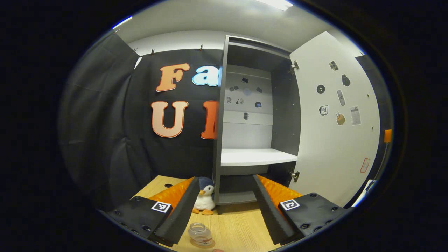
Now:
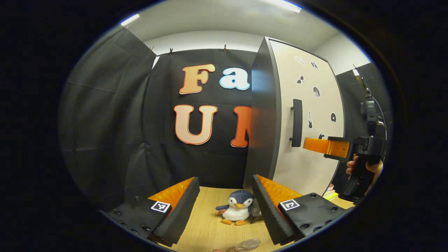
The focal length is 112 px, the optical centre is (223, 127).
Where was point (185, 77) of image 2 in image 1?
[162, 76]
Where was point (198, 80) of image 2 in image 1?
[173, 78]
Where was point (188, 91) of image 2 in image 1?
[164, 88]
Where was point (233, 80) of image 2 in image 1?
[205, 77]
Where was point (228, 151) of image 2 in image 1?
[197, 142]
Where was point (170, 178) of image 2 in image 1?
[150, 171]
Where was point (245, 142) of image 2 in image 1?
[213, 134]
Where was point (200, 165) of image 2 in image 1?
[174, 156]
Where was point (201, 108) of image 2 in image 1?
[174, 104]
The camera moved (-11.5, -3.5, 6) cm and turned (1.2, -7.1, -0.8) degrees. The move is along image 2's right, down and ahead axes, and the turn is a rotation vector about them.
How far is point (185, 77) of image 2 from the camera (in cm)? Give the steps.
Match in image 1: (162, 76)
Lens distortion: too large to triangulate
Depth ≈ 76.1 cm
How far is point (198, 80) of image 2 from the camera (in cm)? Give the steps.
Match in image 1: (173, 78)
Lens distortion: too large to triangulate
Depth ≈ 77.2 cm
